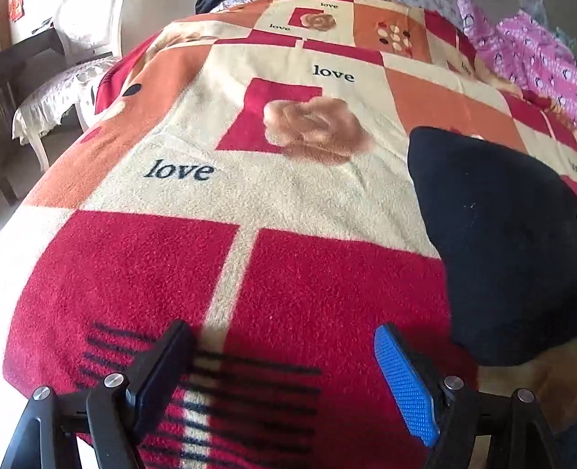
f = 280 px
Pixel <365, 316> sits 12.6 cm from the camera.
As the crow flies, pixel <366, 308> to pixel <309, 34> is 72.2 cm.
The z-distance from the camera to pixel <309, 34> is 58.7 cm.
Between pixel <154, 82> and pixel <313, 466>, the one lying at greater depth is pixel <154, 82>.
From the viewpoint of this photo, pixel <420, 43> is 65.1 cm away.
In this image, the depth of pixel <366, 308> is roughly 12.8 cm.
Pixel <243, 100> has a depth from the camera of 28.1 cm.
